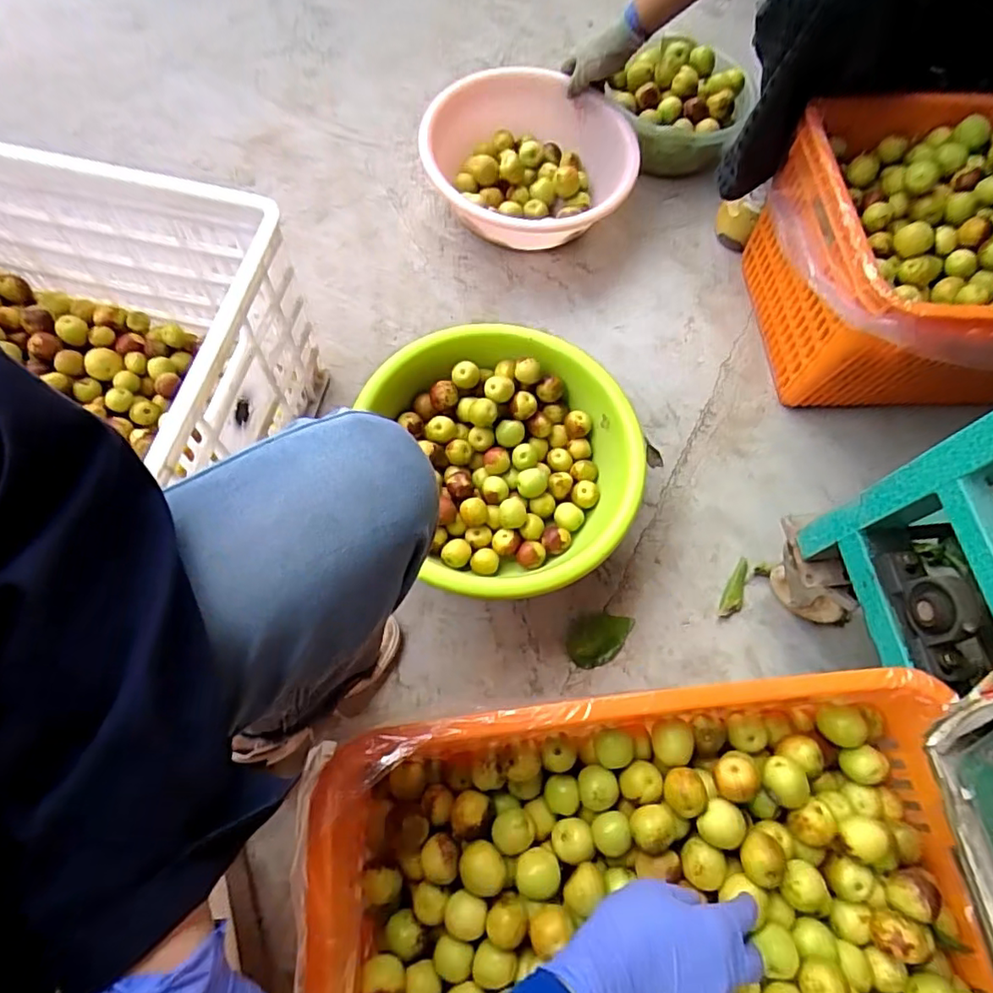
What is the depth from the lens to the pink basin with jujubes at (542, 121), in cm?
101.7
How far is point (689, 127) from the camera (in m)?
1.047
